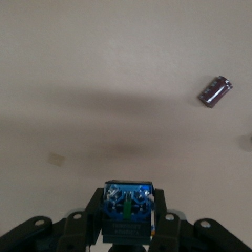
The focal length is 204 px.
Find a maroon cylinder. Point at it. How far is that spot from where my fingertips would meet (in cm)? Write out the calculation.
Where the fingertips would meet: at (130, 200), depth ~ 16.4 cm
Maroon cylinder: at (214, 91), depth ~ 34.5 cm
Ahead = object depth - fingertip depth = 34.5 - 16.4 = 18.1 cm
Right of the fingertips ~ 13.1 cm
Down from the fingertips ~ -12.0 cm
Distance = sqrt(ahead**2 + right**2 + down**2) = sqrt(18.1**2 + 13.1**2 + (-12.0)**2) = 25.4 cm
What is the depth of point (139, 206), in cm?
14.1
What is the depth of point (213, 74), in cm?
36.1
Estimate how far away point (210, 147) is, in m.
0.394
